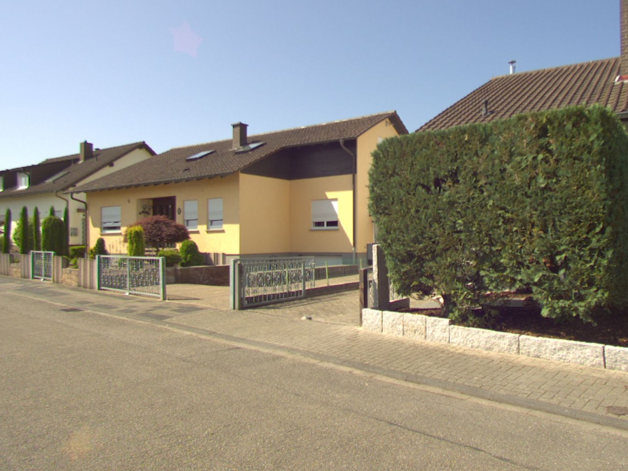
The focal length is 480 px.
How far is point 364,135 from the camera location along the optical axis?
2057cm

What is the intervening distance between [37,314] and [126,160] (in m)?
29.8

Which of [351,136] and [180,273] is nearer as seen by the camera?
[180,273]

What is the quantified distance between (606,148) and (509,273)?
1.84m

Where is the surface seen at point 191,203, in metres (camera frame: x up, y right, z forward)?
(1.39, -5.31, 21.75)

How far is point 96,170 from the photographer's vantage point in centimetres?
3621

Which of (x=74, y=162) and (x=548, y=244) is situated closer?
(x=548, y=244)

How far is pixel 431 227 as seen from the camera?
6746 mm

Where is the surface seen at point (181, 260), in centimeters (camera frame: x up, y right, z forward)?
(-88, -485, 1846)

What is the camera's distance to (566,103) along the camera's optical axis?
5517mm

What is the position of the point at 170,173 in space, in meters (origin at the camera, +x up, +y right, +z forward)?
(2.80, -6.60, 23.10)

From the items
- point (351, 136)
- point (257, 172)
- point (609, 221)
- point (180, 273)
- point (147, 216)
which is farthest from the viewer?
point (147, 216)

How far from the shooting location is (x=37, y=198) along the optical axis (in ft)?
124

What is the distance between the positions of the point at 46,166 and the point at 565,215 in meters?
41.8

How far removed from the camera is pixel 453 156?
652 centimetres

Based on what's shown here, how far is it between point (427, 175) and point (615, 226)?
2607 mm

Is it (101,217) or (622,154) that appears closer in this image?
(622,154)

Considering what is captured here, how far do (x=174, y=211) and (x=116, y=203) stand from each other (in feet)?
10.9

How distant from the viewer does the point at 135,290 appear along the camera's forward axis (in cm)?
1549

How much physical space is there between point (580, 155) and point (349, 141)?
15167 mm

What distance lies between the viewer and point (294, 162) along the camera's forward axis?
2212 cm

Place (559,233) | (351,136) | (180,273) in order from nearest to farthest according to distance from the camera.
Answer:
(559,233) < (180,273) < (351,136)

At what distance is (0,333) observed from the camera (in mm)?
8521
